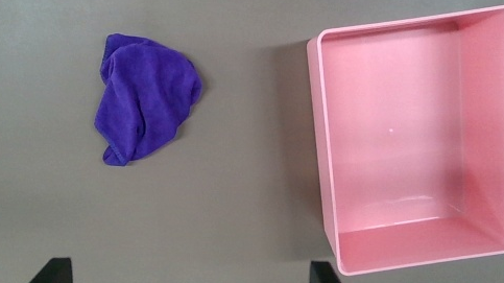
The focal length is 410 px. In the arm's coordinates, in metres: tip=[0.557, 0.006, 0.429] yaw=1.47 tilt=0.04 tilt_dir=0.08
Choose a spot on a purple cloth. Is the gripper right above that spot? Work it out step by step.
Purple cloth: at (152, 83)
Spot straight below the gripper: (209, 117)
Gap right in the picture: about -0.075 m
Gap up in the picture: about 0.054 m
Picture right, in the arm's axes = (cos(yaw), sin(yaw)) = (cos(1.47), sin(1.47)) = (0.101, 0.995)
Picture up, in the arm's axes = (-sin(yaw), cos(yaw)) = (-0.995, 0.101)
Move = gap right * picture right + gap up * picture up = -0.075 * (0.101, 0.995) + 0.054 * (-0.995, 0.101) = (-0.061, -0.069) m
Goal = tip + move = (0.557, 0.006) + (-0.061, -0.069) = (0.496, -0.063) m
Distance to move = sqrt((-0.061)^2 + (-0.069)^2) = 0.092 m
Lined up (within 0.02 m)? 0.092 >= 0.02, so no
